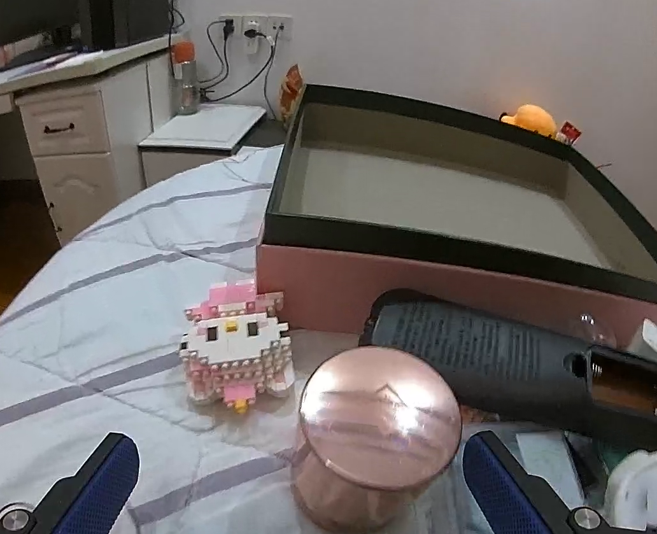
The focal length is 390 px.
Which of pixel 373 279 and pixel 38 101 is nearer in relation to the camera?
pixel 373 279

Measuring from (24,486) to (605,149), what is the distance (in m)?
1.725

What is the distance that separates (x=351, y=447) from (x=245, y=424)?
6.1cm

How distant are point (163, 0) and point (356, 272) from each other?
1.322 meters

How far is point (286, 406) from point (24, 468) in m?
0.110

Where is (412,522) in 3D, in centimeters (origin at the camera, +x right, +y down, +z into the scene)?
(3.2, 8.8, 11.3)

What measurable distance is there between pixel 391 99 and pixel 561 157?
0.188m

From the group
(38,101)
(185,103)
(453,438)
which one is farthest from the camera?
(185,103)

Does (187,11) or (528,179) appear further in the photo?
(187,11)

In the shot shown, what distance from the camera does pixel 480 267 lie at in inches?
6.29

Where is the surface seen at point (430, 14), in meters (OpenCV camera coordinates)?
(0.339, -0.827, 1.052)

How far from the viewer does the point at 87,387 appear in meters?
0.134

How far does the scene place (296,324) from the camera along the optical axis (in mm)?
179

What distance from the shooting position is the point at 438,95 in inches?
48.10

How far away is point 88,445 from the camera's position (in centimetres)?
11.5

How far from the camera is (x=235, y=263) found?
20.9 cm

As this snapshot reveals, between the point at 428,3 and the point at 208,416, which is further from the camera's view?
the point at 428,3

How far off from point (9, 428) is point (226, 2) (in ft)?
4.542

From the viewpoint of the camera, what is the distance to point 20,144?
141.0 cm

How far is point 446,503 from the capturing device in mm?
119

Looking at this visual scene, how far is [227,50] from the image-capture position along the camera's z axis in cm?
118.1

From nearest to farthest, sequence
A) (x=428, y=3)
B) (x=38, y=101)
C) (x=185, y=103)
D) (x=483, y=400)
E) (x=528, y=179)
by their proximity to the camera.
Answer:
(x=483, y=400) → (x=528, y=179) → (x=38, y=101) → (x=428, y=3) → (x=185, y=103)

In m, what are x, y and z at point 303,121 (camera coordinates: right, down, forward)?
(-0.021, -0.132, 0.337)
